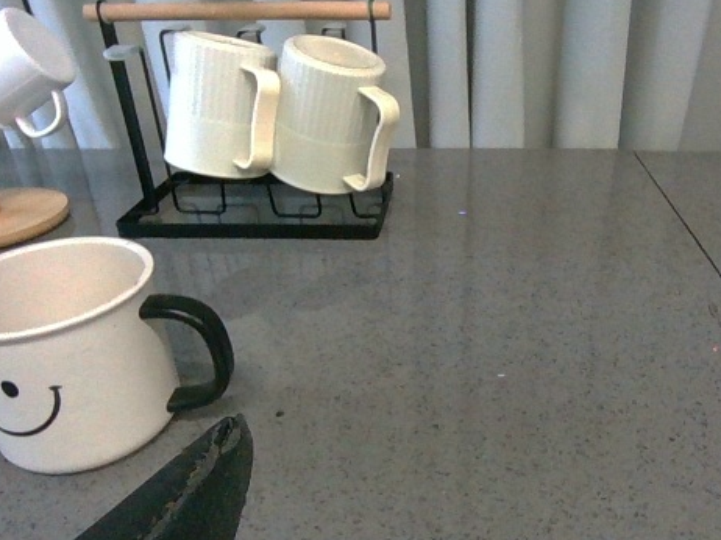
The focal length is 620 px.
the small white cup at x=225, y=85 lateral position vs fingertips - left by 15 centimetres
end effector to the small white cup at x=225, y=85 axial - 36 centimetres
